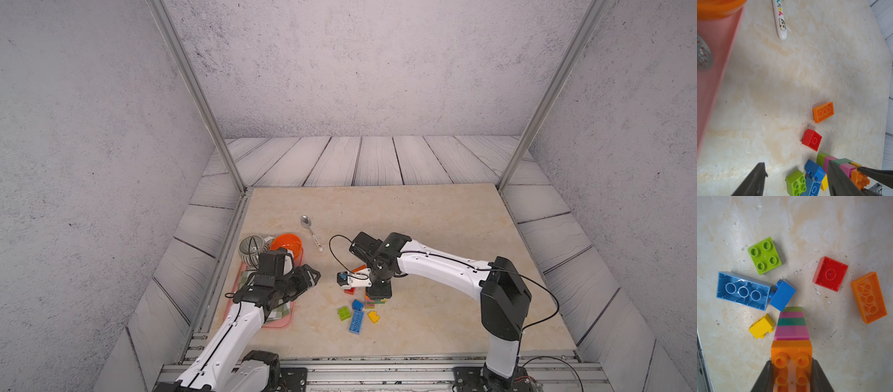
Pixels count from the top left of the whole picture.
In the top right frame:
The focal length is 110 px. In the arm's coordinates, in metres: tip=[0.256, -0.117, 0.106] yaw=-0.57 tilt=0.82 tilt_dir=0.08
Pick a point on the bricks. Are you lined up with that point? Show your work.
Bricks: pixel (795, 180)
Where the gripper would land if lowered vertically: (754, 138)
Error right in the picture ≈ 0.067 m
Error up in the picture ≈ -0.081 m
Picture right, in the arm's axes = (cos(yaw), sin(yaw)) = (cos(-0.57), sin(-0.57)) = (0.842, -0.540)
Picture up, in the arm's axes = (-sin(yaw), cos(yaw)) = (0.540, 0.842)
Move = error right * picture right + error up * picture up = 0.067 * (0.842, -0.540) + (-0.081) * (0.540, 0.842) = (0.013, -0.104) m
New position = tip + move = (0.256, -0.117) + (0.013, -0.104) = (0.269, -0.221) m
Distance to move = sqrt(0.013^2 + (-0.104)^2) = 0.105 m
Lined up (within 0.02 m)? 0.105 >= 0.02, so no
